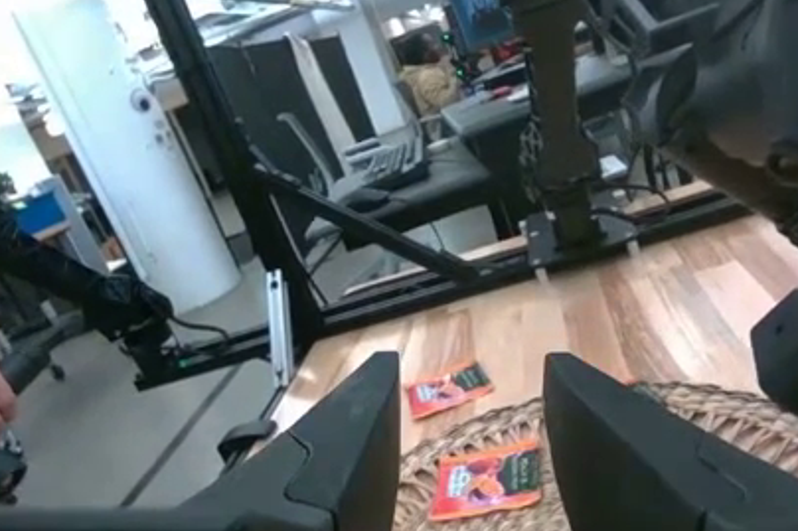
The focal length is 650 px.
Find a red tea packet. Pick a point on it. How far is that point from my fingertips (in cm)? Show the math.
Where the fingertips would meet: at (473, 374), depth ≈ 10.9 cm
Red tea packet: at (490, 480), depth ≈ 43.3 cm
Forward = object depth - fingertip depth = 43.3 - 10.9 = 32.4 cm
Right of the fingertips ≈ 4.3 cm
Down from the fingertips ≈ 12.7 cm
Distance = √(forward² + right² + down²) = √(32.4² + 4.3² + 12.7²) = 35.1 cm
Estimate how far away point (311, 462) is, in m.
0.068
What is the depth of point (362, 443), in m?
0.073
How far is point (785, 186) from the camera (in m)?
0.250
